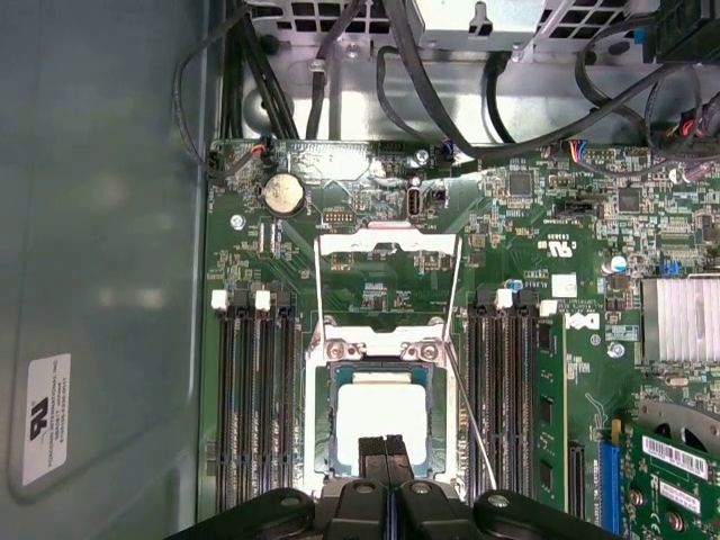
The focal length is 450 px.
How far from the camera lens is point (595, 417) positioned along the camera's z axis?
225 millimetres

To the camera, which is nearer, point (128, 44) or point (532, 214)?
point (128, 44)

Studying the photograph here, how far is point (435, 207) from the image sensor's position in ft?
0.760

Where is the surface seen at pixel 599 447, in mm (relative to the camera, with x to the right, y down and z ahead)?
(122, 87, 224)

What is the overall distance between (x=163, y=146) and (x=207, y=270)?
67 millimetres

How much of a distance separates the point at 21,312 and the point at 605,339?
0.243m

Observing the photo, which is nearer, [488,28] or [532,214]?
[488,28]

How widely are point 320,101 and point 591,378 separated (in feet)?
0.677

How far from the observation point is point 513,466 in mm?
220

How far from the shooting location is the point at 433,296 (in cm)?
22.8

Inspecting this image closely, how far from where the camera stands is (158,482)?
0.181 metres

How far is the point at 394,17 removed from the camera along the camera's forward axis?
0.164 meters

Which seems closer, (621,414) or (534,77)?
(621,414)

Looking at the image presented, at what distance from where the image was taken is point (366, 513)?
9.6 cm

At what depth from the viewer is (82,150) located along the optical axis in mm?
129

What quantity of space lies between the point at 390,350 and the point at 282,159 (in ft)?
0.370

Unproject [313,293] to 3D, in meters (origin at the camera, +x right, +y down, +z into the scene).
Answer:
(-0.023, 0.009, 0.227)
